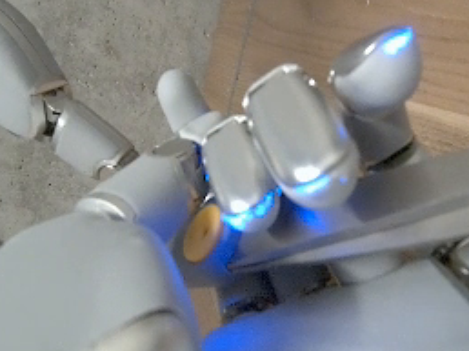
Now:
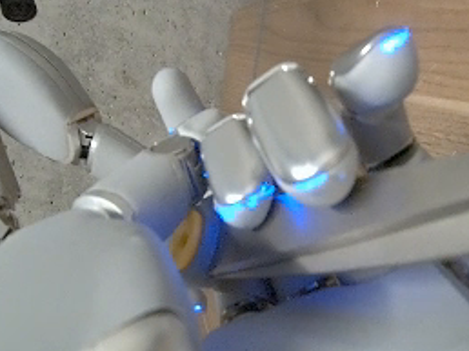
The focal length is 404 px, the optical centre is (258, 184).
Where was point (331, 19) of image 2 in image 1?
[321, 13]
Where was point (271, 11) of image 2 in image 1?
out of view
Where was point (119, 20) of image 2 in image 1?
out of view
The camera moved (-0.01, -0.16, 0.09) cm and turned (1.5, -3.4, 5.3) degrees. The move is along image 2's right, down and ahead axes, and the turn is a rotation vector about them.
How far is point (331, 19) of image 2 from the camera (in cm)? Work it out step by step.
In image 1: (321, 13)
Lens distortion: small, but non-square pixels can throw off triangulation
Depth by eye ≈ 38.8 cm
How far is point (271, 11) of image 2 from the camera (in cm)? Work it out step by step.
In image 1: out of view, so can't triangulate
Depth by eye ≈ 56.2 cm
